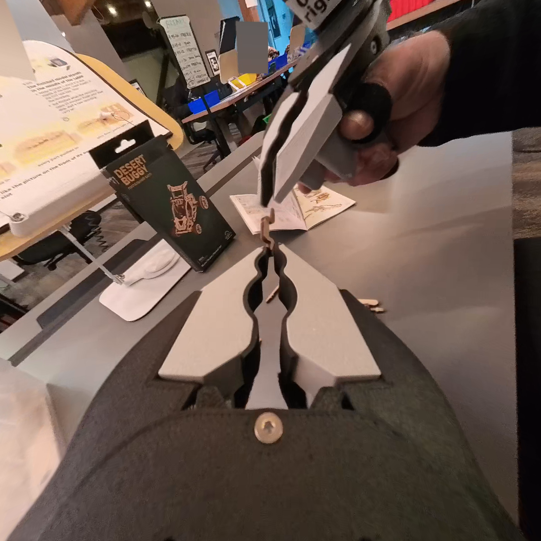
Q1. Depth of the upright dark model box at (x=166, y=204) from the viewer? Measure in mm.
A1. 321 millimeters

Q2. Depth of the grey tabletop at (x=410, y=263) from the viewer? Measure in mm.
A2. 244 millimeters

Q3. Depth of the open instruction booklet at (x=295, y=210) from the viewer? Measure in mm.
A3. 361 millimeters

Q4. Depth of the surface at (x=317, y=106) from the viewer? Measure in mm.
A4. 129 millimeters

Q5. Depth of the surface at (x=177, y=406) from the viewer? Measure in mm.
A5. 56 millimeters

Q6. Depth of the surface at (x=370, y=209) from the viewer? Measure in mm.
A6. 332 millimeters

